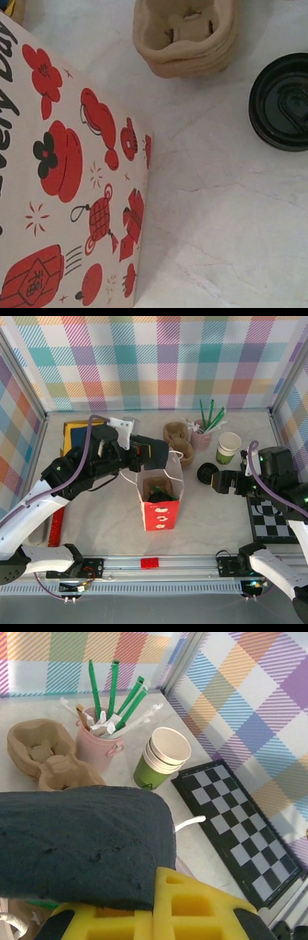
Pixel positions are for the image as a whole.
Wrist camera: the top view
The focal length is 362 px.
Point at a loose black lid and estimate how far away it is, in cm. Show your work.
Pixel: (299, 102)
Edge pixels: (300, 53), (300, 150)
Apparent span = 150 − 53 = 97 px
Real span ≈ 9.2 cm
Depth = focal length × real span ÷ apparent span = 362 × 9.2 ÷ 97 = 34.3 cm
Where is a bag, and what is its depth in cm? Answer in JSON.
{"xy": [40, 180], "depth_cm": 23.3}
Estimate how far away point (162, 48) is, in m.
0.40
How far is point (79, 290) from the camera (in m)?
0.29
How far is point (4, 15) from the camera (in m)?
0.23
